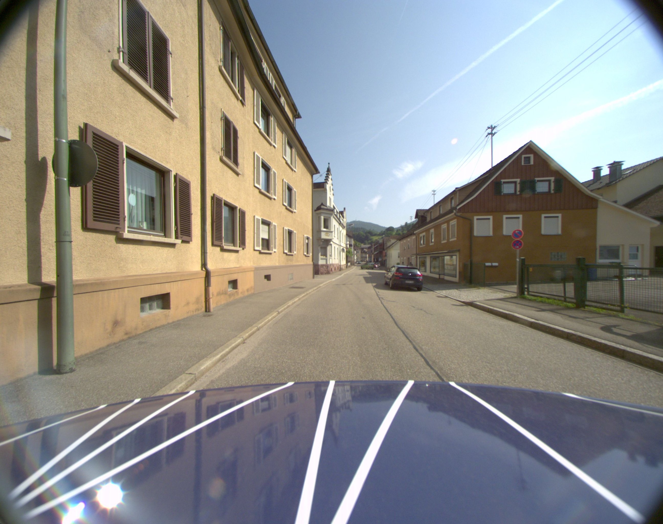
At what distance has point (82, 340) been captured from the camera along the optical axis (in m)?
3.31

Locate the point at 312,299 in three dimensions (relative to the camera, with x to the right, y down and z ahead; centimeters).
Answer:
(-92, 160, 1048)

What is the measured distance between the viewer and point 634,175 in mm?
23475

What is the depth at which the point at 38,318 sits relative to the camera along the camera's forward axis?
283 centimetres

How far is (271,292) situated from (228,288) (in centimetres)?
362

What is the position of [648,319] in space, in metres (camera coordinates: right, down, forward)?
(8.61, 1.49, 6.35)

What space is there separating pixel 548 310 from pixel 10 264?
11939mm

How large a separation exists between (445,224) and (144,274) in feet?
66.7

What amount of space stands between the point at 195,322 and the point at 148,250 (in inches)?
87.2

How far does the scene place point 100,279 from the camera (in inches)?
145

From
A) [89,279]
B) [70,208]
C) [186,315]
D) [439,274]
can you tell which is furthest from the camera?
[439,274]

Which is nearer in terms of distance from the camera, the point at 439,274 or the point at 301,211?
the point at 301,211

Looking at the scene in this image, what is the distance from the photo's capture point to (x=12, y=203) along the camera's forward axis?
2687mm

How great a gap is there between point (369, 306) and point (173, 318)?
6085 mm

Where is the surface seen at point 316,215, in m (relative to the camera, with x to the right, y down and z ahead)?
(-2.05, -6.04, 28.75)

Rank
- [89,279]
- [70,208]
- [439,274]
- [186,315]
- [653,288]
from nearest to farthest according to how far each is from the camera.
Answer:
[70,208]
[89,279]
[186,315]
[653,288]
[439,274]

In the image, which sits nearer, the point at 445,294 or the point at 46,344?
the point at 46,344

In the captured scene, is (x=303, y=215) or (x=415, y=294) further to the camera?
(x=303, y=215)

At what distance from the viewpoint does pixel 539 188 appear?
52.5 feet

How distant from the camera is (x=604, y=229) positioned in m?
15.6

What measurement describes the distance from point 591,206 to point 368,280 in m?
15.8

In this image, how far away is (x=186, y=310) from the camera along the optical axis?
18.5ft

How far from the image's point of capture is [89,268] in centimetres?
350
